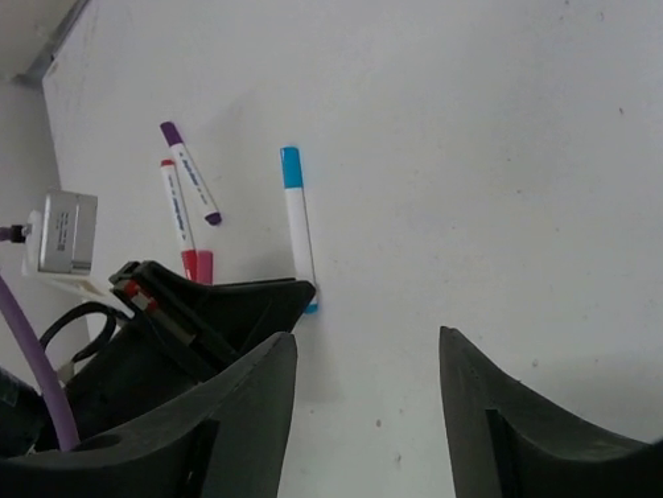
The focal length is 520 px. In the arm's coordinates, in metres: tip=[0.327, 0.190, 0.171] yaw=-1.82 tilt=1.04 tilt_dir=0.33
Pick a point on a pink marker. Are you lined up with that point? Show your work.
Pink marker: pixel (167, 167)
Where the gripper would land if lowered straight down: (578, 296)
Error right in the image ≈ -0.393 m
Error up in the image ≈ 0.102 m
Image right, in the arm's axes = (cos(yaw), sin(yaw)) = (cos(-1.82), sin(-1.82)) = (-0.247, -0.969)
Image up, in the arm's axes = (-sin(yaw), cos(yaw)) = (0.969, -0.247)
Move = error right * image right + error up * image up = -0.393 * (-0.247, -0.969) + 0.102 * (0.969, -0.247) = (0.196, 0.356) m
New position = tip + move = (0.327, 0.190) + (0.196, 0.356) = (0.523, 0.546) m
Distance to move = sqrt(0.196^2 + 0.356^2) = 0.406 m
Lined up (within 0.02 m)? 0.406 >= 0.02, so no
